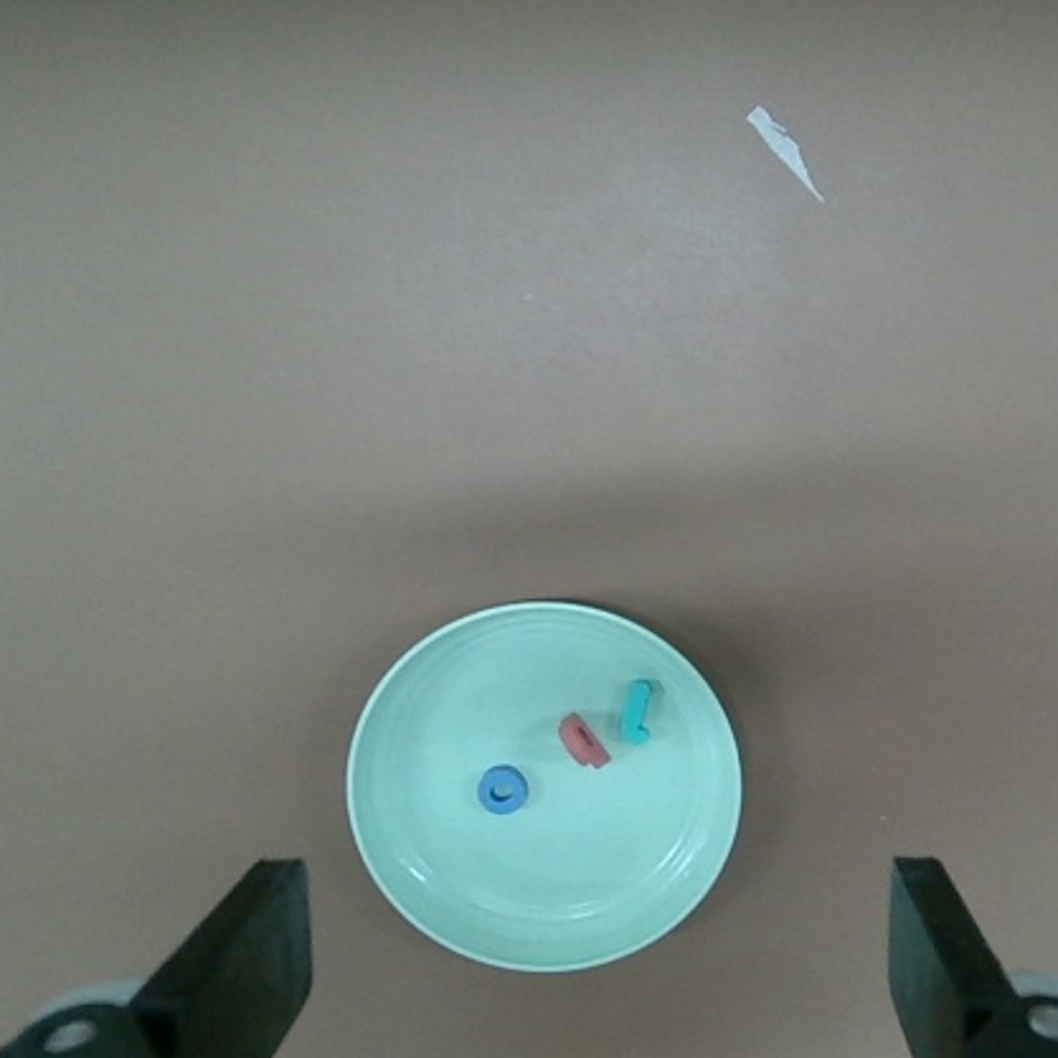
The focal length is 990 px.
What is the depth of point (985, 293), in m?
0.487
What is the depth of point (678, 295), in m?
0.483
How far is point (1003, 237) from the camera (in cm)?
48.3
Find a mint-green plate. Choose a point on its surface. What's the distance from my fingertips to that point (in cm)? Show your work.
Where the fingertips would meet: pixel (603, 880), depth ≈ 16.4 cm
Mint-green plate: pixel (564, 884), depth ≈ 52.1 cm
Forward = object depth - fingertip depth = 52.1 - 16.4 = 35.7 cm
Right of the fingertips ≈ -4.3 cm
Down from the fingertips ≈ 13.8 cm
Total distance = √(forward² + right² + down²) = √(35.7² + (-4.3)² + 13.8²) = 38.5 cm
